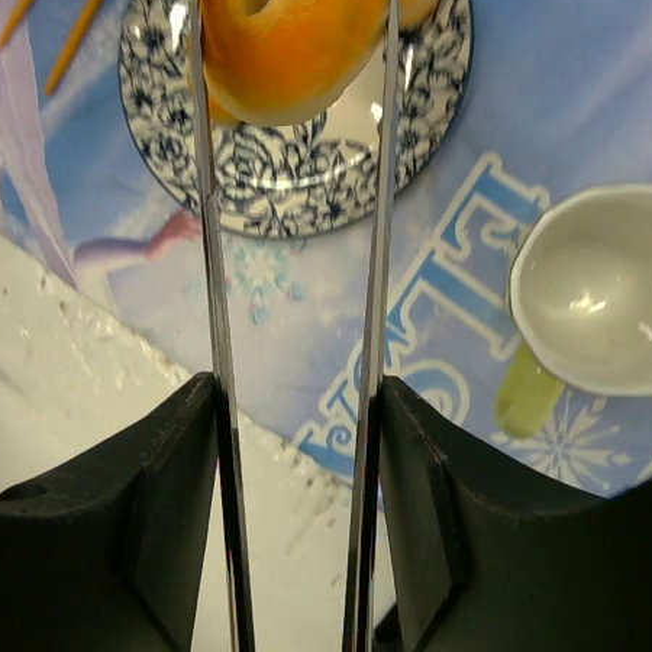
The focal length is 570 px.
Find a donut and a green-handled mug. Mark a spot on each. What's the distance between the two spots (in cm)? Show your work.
Donut: at (293, 28), depth ≈ 16.7 cm
Green-handled mug: at (628, 283), depth ≈ 30.4 cm
Difference across the image ≈ 19.2 cm
Depth difference = 30.4 - 16.7 = 13.7 cm
Straight-line distance = √(difference across the image² + depth difference²) = √(19.2² + 13.7²) = 23.6 cm
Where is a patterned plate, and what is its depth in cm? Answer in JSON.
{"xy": [293, 180], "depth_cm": 35.3}
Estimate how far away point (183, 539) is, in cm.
10.3
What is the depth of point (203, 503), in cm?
12.3
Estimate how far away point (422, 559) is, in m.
0.090
